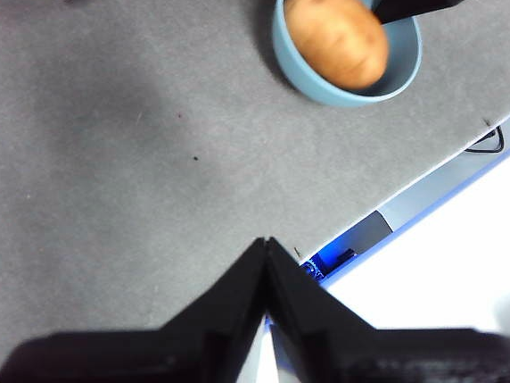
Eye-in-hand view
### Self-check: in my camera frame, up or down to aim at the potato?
Up.

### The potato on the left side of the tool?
No.

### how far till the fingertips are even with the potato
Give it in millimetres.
206 millimetres.

